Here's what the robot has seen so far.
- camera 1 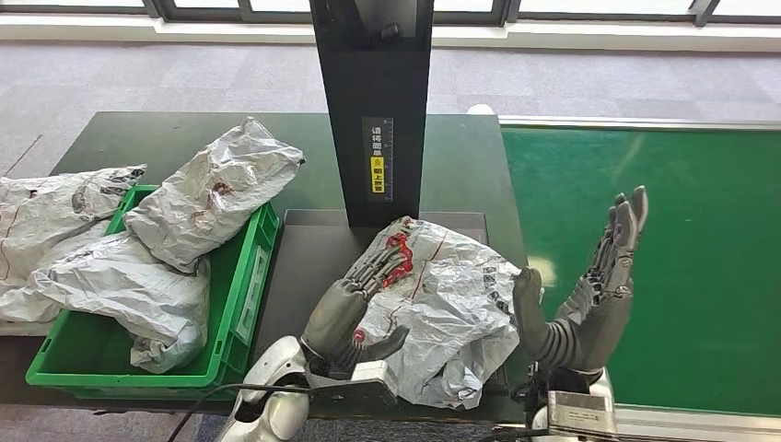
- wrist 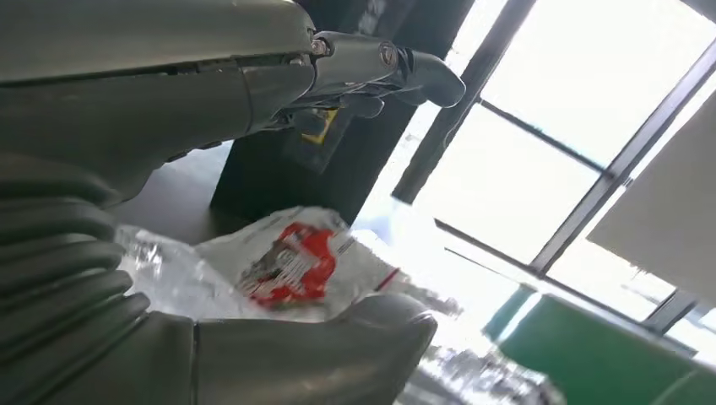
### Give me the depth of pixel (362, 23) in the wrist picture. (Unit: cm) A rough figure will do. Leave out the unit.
28

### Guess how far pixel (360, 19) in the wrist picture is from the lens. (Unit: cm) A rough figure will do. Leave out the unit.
28

